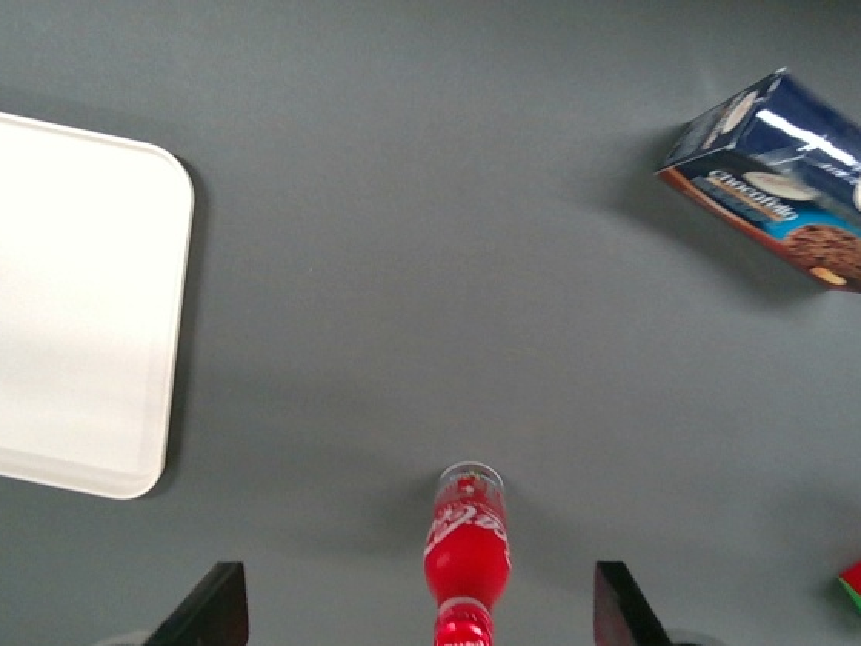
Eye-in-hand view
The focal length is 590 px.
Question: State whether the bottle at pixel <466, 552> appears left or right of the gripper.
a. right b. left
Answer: a

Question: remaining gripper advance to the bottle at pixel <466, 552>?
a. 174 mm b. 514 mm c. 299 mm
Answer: a

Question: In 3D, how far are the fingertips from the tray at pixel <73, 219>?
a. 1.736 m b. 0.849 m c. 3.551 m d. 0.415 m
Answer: d

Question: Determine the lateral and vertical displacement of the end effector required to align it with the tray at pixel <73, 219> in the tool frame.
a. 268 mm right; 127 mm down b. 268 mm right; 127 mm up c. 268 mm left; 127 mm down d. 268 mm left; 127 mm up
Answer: d

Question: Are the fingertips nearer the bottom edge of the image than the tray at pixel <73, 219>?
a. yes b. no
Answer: a

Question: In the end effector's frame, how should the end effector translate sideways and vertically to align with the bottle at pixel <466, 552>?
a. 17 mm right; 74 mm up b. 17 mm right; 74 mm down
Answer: b

